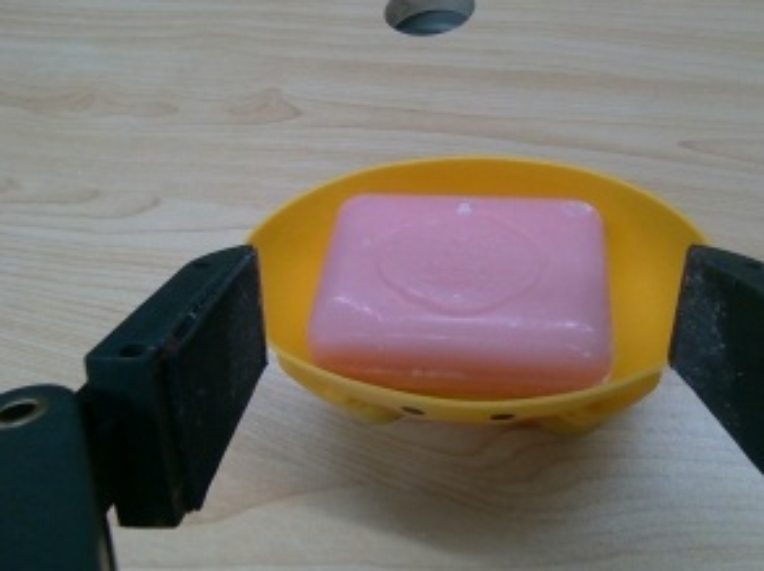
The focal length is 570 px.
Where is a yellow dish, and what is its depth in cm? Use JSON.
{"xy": [650, 233], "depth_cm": 15.6}
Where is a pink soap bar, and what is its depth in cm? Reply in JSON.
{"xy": [462, 311], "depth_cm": 14.1}
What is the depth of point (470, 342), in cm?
13.8
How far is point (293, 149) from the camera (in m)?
0.260
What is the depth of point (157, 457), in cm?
6.8
